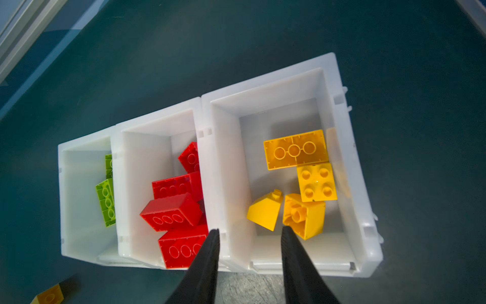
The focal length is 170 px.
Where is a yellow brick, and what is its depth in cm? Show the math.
Location: (264, 210)
Edges: (253, 203), (278, 211)
Size in the image = sqrt((278 - 253)^2 + (211 - 203)^2) = 26 px
True size: about 2.8 cm
Distance = focal length * true size / size in the image = 170 * 2.8 / 26 = 18.3 cm
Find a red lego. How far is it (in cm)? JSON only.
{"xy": [188, 157], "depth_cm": 23.0}
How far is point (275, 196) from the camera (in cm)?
19.1
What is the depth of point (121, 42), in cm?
32.7
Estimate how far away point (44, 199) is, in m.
0.386
